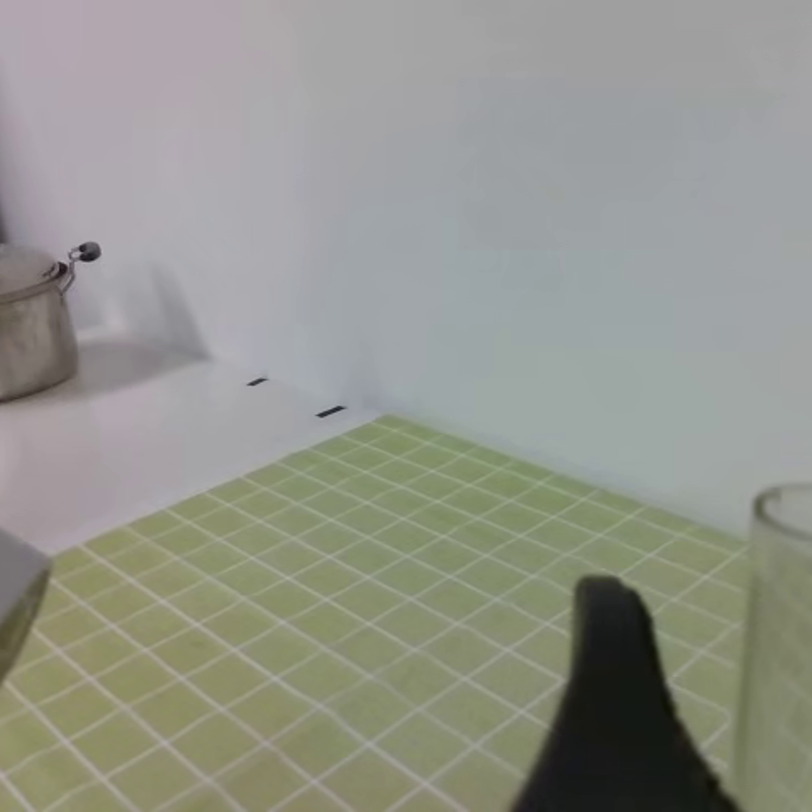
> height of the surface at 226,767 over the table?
0 mm.
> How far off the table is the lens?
393 mm.
